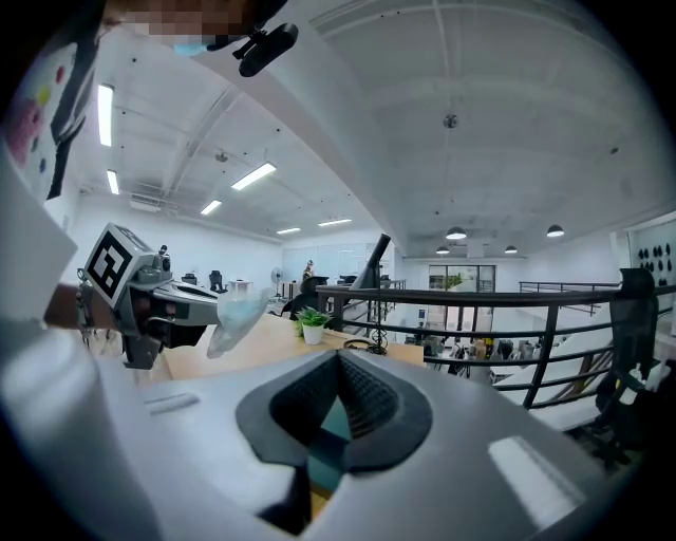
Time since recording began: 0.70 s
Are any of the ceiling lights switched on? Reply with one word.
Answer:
Yes
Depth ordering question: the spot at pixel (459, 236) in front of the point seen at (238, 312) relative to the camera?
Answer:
nope
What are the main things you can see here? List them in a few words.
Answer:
Grippers, potted plant, table, railing, lights, chairs
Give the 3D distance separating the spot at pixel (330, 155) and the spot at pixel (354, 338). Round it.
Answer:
5 feet
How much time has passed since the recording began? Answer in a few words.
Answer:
0.70 s
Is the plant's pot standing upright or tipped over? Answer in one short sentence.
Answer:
The pot is standing upright.
